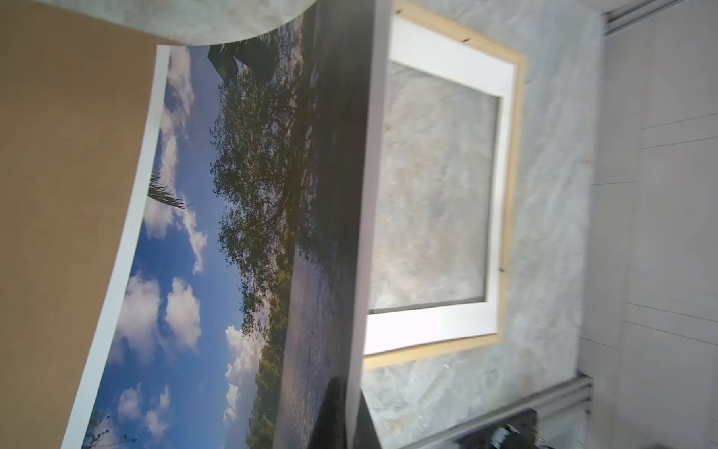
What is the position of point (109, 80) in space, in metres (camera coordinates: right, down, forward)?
(-0.213, -0.115, 0.217)

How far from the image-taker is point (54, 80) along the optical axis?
0.20 meters

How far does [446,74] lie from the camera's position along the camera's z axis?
0.40 metres

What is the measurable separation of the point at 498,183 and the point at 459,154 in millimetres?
98

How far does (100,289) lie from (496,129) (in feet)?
1.77

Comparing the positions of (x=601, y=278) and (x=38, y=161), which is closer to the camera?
(x=38, y=161)

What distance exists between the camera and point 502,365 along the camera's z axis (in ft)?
1.64

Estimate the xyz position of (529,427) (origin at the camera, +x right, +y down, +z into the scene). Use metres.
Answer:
(0.329, 0.367, 0.521)

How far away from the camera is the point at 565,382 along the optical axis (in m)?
0.61

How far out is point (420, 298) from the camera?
398 mm

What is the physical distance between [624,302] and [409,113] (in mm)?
620

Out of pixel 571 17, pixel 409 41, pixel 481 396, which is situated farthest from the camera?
pixel 571 17

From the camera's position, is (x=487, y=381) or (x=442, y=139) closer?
(x=442, y=139)

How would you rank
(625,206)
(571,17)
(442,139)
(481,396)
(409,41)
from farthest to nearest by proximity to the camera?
(625,206), (571,17), (481,396), (442,139), (409,41)

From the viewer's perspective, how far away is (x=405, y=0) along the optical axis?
363 mm

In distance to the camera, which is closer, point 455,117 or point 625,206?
point 455,117

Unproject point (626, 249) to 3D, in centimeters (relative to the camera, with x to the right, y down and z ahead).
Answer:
(56.0, 5.0, 60.3)

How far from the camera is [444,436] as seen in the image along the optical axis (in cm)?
43.2

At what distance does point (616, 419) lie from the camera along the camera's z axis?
60.4cm

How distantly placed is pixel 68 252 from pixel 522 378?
0.70 metres

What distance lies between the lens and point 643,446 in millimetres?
569

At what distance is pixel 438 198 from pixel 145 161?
35.5cm

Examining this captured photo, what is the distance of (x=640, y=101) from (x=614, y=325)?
1.434ft
